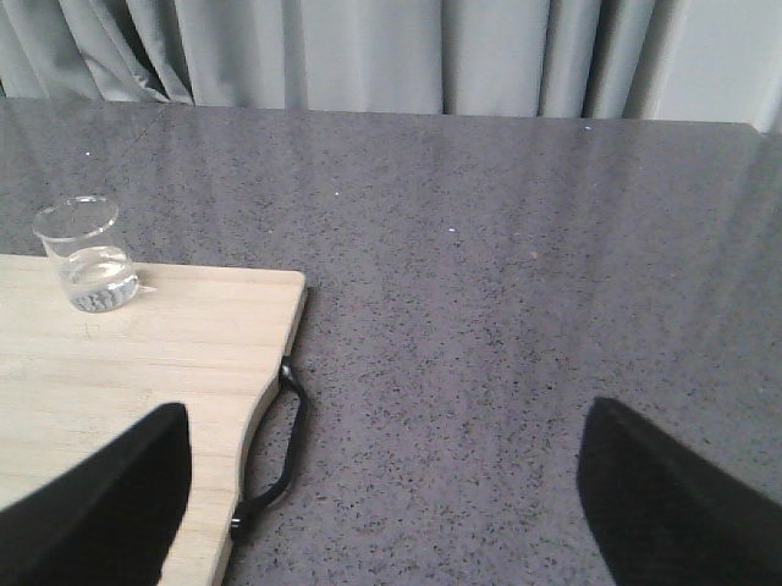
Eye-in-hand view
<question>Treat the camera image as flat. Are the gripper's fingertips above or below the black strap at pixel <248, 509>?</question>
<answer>above</answer>
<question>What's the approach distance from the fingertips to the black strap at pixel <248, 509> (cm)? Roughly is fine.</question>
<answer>13 cm</answer>
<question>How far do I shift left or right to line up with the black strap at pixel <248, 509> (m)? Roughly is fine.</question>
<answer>0.07 m left</answer>
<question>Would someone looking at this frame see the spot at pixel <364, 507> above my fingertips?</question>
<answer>no</answer>
